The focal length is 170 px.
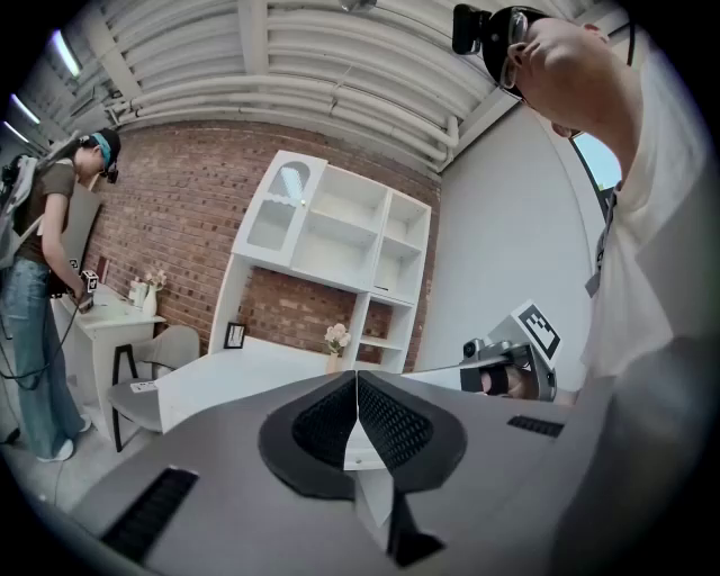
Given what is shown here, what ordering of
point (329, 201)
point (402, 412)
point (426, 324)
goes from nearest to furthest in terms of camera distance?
point (402, 412) → point (329, 201) → point (426, 324)

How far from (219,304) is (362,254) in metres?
0.862

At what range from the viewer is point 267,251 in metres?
0.725

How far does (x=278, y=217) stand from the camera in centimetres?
75.9

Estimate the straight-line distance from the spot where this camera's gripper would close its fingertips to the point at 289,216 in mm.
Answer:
851

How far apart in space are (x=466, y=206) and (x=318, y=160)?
1122 mm

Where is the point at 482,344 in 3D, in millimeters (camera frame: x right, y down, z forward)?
(143, 65, 165)

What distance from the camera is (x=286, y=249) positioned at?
2.445 ft

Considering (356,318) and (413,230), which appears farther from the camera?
(413,230)

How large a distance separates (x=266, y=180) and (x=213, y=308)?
2.789 feet

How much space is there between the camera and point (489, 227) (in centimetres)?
90.3

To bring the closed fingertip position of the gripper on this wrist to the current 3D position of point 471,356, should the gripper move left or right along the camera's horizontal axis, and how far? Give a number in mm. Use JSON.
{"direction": "right", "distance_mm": 125}

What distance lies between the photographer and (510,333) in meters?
0.130

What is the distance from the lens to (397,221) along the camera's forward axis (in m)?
1.198

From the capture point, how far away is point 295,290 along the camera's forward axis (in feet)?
3.442

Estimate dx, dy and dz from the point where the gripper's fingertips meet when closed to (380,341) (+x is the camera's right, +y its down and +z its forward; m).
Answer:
(0.125, 0.259, 0.856)

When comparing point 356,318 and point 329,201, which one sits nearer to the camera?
point 356,318

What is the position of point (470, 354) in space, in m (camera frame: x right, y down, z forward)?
(0.132, 0.078, 0.170)

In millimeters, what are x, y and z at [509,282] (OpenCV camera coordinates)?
(810, -30, 734)

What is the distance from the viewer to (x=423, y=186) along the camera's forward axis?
1.413m

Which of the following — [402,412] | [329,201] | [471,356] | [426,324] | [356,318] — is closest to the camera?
[402,412]

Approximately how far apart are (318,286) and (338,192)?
64.8 cm

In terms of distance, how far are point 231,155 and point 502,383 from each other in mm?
1855

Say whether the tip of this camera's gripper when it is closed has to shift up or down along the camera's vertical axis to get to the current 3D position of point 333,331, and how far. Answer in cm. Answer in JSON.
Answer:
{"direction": "down", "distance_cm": 17.7}

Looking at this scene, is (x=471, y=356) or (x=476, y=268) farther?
(x=476, y=268)

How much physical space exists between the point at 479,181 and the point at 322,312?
1.526 meters

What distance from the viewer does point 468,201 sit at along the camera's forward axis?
3.647ft
